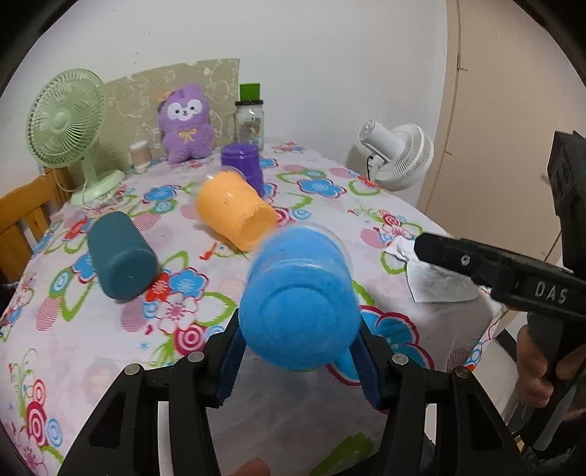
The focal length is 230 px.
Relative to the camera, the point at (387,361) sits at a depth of 7.4 centimeters.
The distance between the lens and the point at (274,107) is 60.3 centimeters.
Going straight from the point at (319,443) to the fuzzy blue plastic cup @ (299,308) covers 9.9 centimeters.
